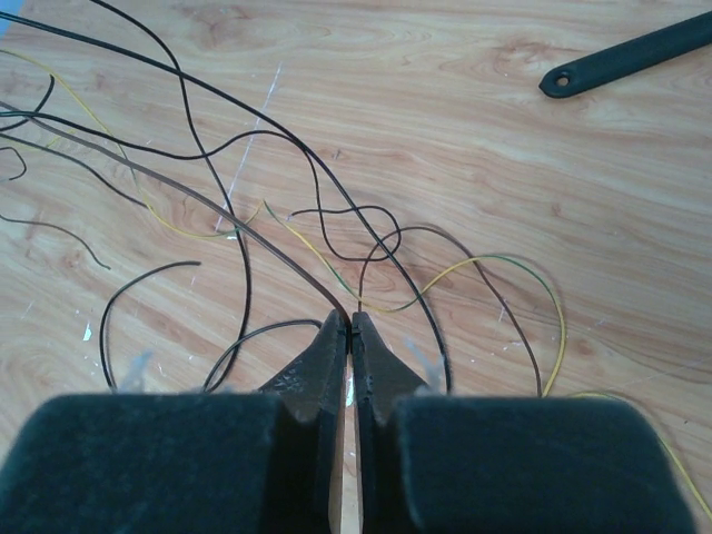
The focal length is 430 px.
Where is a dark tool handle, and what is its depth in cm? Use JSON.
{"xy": [631, 56], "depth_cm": 26.7}
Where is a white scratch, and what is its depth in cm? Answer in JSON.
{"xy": [278, 72], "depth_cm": 39.1}
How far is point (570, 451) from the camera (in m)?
0.031
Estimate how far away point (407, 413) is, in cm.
3.3
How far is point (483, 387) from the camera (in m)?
0.246
